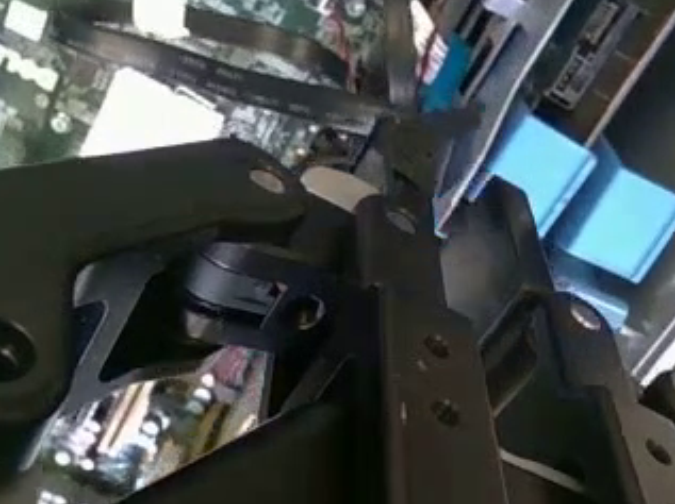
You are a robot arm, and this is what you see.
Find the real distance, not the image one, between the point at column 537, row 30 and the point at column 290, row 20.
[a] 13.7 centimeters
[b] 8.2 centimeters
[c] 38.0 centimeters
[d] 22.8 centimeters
[a]
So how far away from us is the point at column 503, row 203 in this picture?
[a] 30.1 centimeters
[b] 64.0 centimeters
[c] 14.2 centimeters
[c]
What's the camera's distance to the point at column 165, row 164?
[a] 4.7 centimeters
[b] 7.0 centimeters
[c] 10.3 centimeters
[c]
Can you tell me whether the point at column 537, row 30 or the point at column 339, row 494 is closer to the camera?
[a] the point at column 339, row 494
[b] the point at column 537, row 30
[a]
